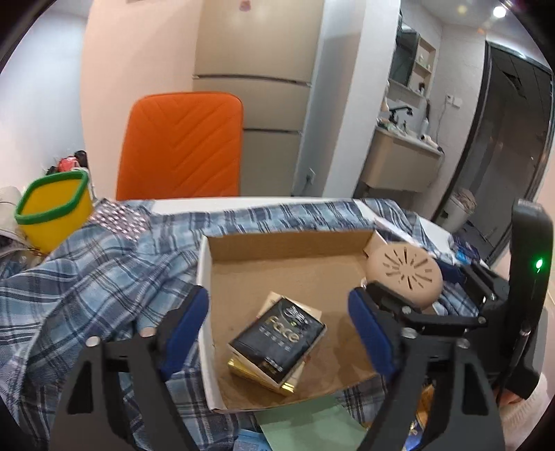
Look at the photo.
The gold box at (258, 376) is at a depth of 13.6 centimeters.
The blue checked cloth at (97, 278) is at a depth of 16.0 centimeters.
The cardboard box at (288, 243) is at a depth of 26.9 centimeters.
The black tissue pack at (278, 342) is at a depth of 14.1 centimeters.
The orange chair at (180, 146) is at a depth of 46.5 centimeters.
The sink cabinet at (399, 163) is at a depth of 126.6 centimeters.
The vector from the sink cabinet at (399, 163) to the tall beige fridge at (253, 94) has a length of 108.7 centimeters.
